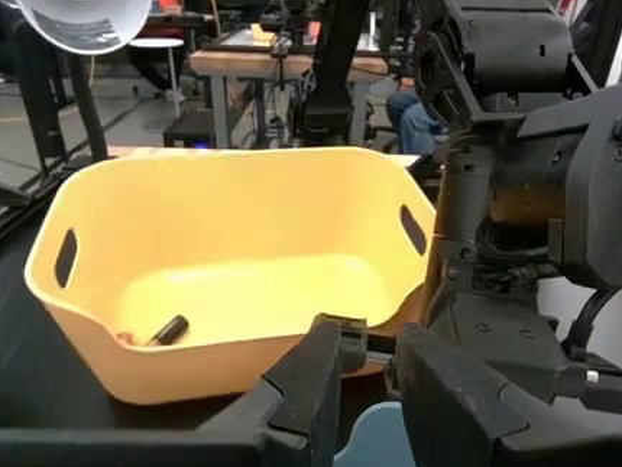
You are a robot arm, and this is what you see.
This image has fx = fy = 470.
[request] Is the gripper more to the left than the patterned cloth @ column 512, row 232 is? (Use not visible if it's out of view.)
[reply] not visible
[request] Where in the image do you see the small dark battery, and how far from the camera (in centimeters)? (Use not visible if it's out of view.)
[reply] column 165, row 330, 41.0 cm
